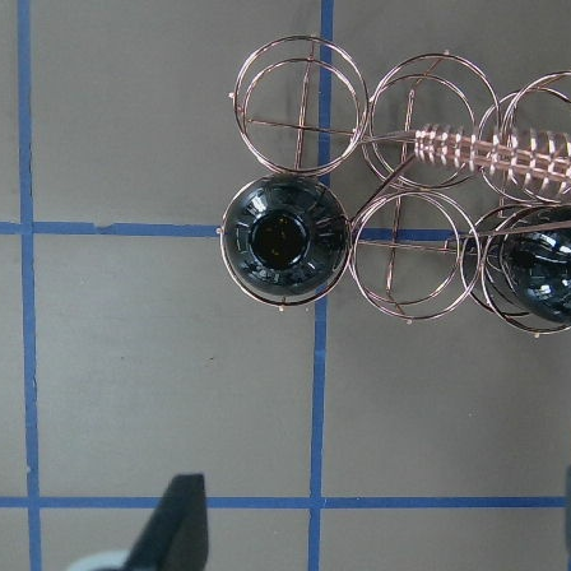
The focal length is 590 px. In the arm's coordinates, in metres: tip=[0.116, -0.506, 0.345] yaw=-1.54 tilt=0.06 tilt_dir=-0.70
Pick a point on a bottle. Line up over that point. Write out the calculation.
Bottle: pixel (569, 277)
Going straight down, the gripper lands at: (338, 312)
Error right in the picture ≈ 0.122 m
Error up in the picture ≈ 0.042 m
Picture right, in the arm's axes = (cos(yaw), sin(yaw)) = (cos(-1.54), sin(-1.54)) = (0.031, -1.000)
Picture up, in the arm's axes = (-sin(yaw), cos(yaw)) = (1.000, 0.031)
Move = error right × picture right + error up × picture up = 0.122 × (0.031, -1.000) + 0.042 × (1.000, 0.031) = (0.046, -0.121) m
Goal = tip + move = (0.116, -0.506) + (0.046, -0.121) = (0.162, -0.627) m
Length of the move = √(0.046² + (-0.121)²) = 0.129 m
Lined up already (within 0.02 m)? 0.129 ≥ 0.02, so no
